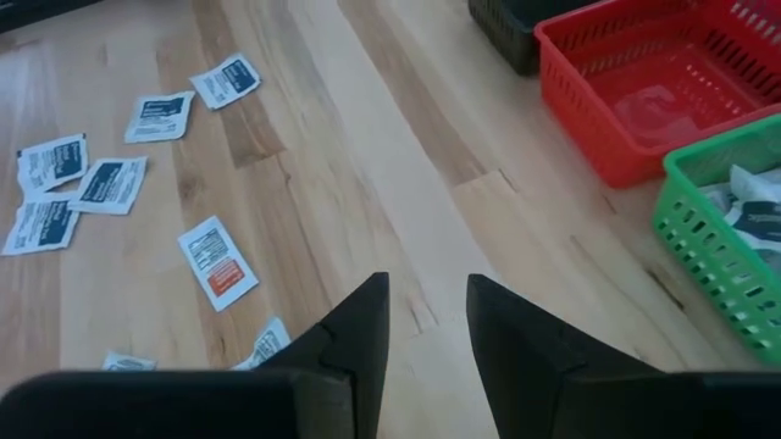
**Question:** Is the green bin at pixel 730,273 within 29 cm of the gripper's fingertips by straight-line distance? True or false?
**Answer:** true

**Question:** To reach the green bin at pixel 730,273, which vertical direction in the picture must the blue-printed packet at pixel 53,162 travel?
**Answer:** down

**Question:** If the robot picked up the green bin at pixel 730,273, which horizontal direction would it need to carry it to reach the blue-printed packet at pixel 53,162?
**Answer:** left

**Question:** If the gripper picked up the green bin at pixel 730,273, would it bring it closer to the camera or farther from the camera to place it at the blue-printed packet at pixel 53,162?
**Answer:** farther

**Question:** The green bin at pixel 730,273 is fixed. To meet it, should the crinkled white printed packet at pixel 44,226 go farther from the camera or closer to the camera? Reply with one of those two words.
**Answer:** closer

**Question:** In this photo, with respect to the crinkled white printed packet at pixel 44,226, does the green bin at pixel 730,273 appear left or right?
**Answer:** right

